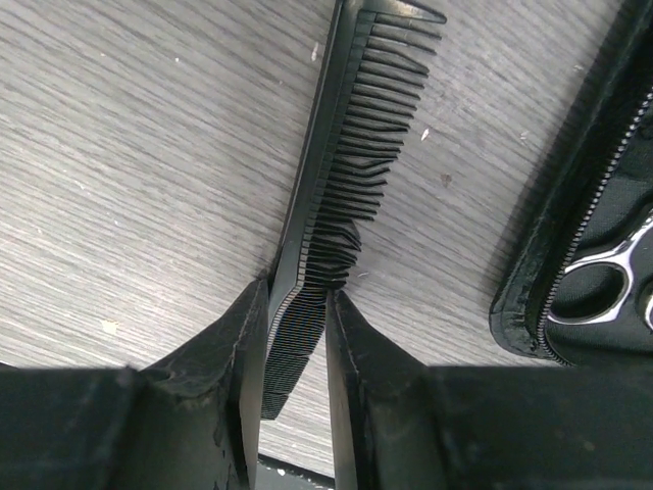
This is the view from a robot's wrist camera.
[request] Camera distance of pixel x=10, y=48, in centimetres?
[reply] 10.3 centimetres from the camera.
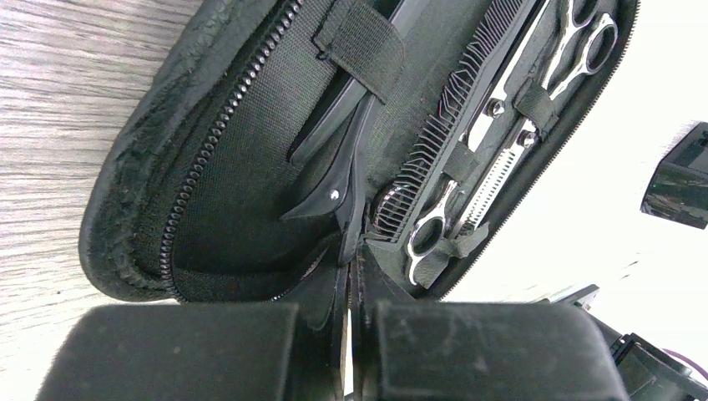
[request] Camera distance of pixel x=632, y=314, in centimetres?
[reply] 67.0 centimetres from the camera.
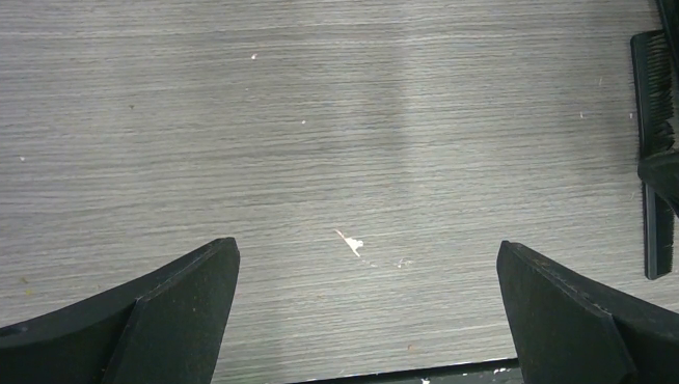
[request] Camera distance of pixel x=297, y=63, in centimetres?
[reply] 25.9 centimetres from the camera.
